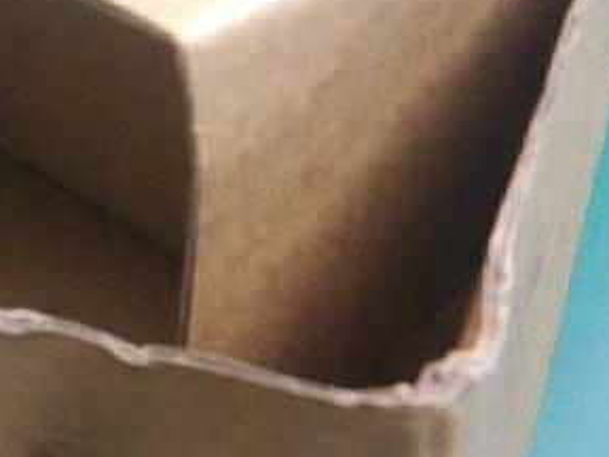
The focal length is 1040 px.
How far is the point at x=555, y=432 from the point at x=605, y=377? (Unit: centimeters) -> 2.4 cm.
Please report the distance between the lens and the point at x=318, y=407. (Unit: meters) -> 0.096 m.
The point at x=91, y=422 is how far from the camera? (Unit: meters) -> 0.113 m.
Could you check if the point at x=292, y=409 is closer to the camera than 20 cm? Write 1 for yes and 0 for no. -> 1
